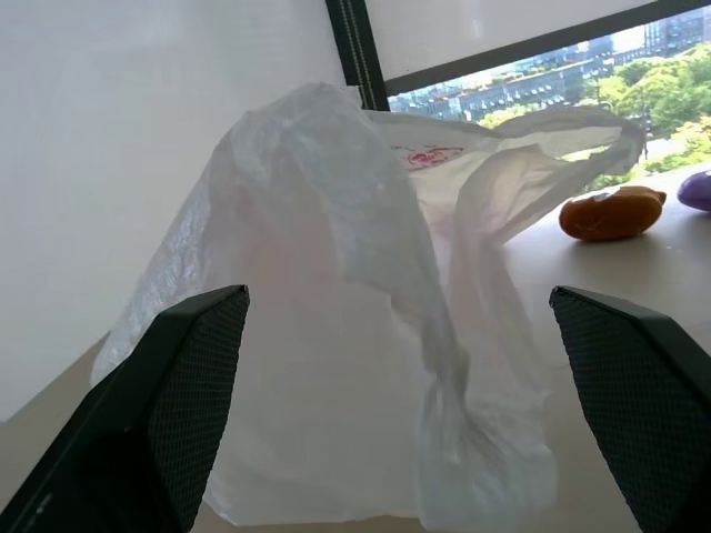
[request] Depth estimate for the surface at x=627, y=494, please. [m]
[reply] 0.076 metres, roughly.
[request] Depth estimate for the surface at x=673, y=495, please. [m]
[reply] 0.062 metres, roughly.
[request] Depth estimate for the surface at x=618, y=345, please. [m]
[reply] 0.078 metres, roughly.
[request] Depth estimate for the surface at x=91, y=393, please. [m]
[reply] 0.062 metres, roughly.
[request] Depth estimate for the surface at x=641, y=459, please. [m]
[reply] 0.070 metres, roughly.
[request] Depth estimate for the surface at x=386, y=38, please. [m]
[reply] 0.819 metres, roughly.
